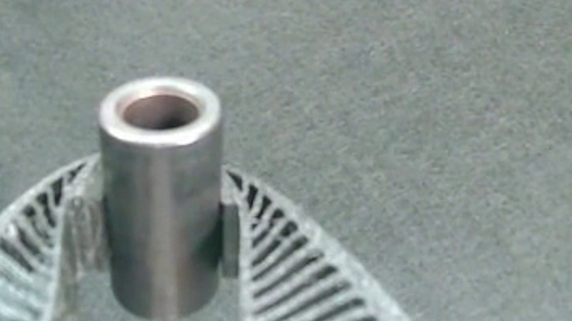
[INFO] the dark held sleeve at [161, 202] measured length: 40 mm
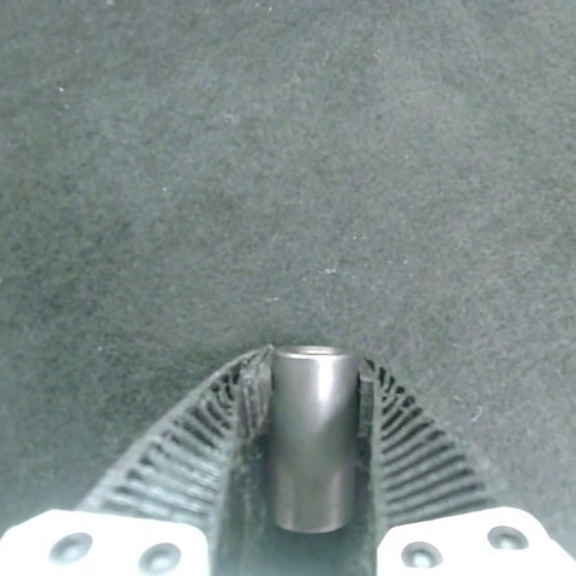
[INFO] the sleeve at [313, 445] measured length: 36 mm
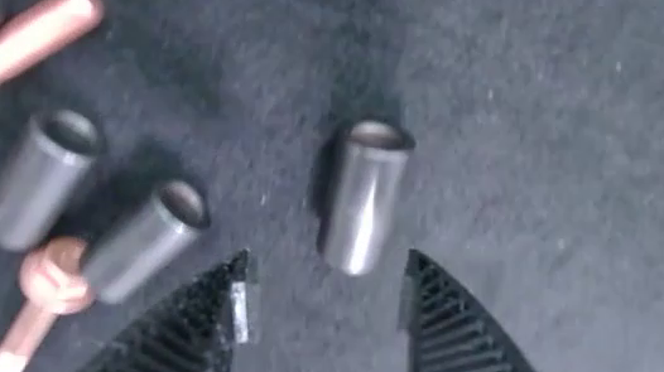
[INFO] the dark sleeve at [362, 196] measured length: 39 mm
